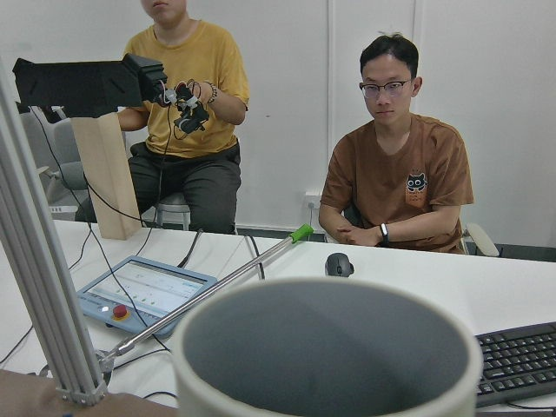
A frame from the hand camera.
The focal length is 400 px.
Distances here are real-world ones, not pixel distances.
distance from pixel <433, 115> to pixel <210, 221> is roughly 1.43 meters
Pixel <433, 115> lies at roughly 2.16 meters from the camera.
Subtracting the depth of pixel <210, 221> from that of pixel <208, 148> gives 0.23 meters.
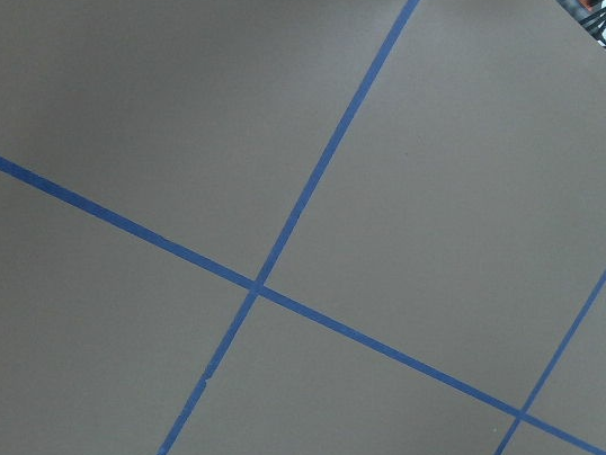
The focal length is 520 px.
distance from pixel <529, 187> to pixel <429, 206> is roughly 0.13 meters
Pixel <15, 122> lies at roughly 0.41 meters from the camera.
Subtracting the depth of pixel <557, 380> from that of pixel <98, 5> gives -0.25 meters.
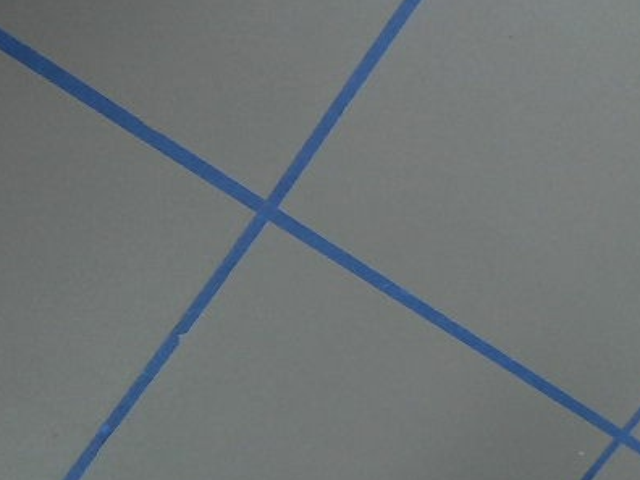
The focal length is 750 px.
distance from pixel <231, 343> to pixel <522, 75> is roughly 0.27 meters
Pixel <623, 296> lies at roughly 0.62 meters from the camera.
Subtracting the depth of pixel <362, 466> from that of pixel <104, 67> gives -0.17 meters.
